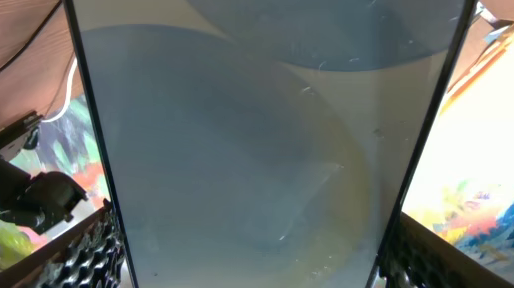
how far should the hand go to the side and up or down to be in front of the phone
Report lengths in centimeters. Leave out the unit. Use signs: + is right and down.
(0.3, -3.9)
